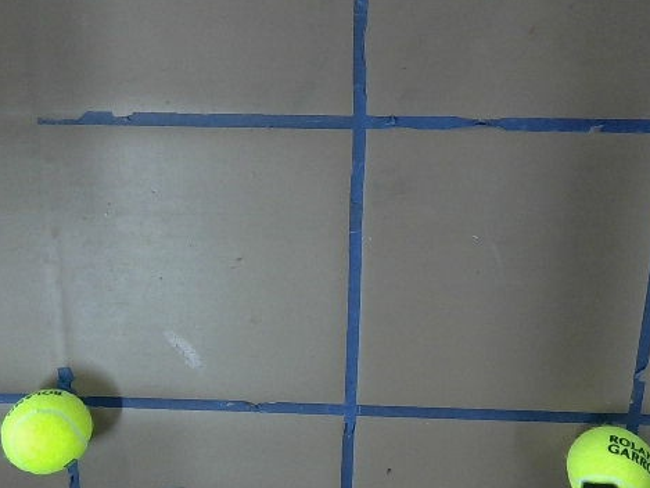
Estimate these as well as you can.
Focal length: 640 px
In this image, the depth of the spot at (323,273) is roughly 20 inches.
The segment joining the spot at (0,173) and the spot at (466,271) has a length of 15 inches.
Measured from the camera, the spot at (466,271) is 20 inches away.
